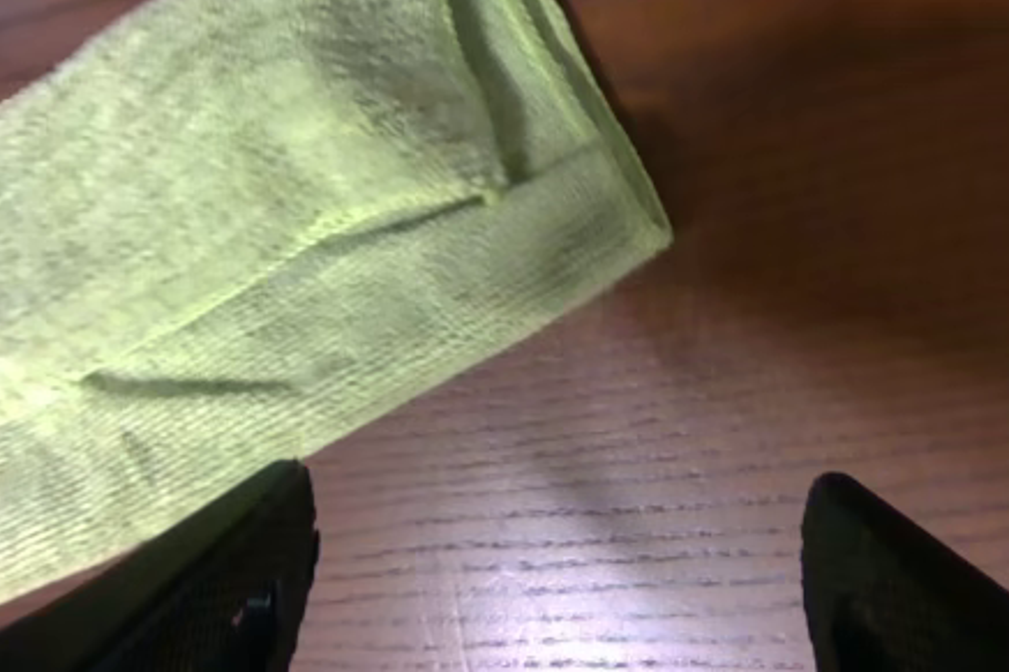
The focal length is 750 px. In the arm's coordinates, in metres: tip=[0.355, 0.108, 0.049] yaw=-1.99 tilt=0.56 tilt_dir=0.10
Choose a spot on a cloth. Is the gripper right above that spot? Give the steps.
Cloth: at (303, 195)
Where the gripper would land: (645, 438)
Offset right in the image ≈ -0.069 m
Offset up in the image ≈ 0.050 m
Image right, in the arm's axes = (cos(yaw), sin(yaw)) = (cos(-1.99), sin(-1.99)) = (-0.407, -0.913)
Image up, in the arm's axes = (-sin(yaw), cos(yaw)) = (0.913, -0.407)
Move = offset right × image right + offset up × image up = -0.069 × (-0.407, -0.913) + 0.050 × (0.913, -0.407) = (0.074, 0.043) m
Goal = tip + move = (0.355, 0.108) + (0.074, 0.043) = (0.429, 0.151) m
Length of the move = √(0.074² + 0.043²) = 0.086 m
Lined up (within 0.02 m)? 0.086 ≥ 0.02, so no
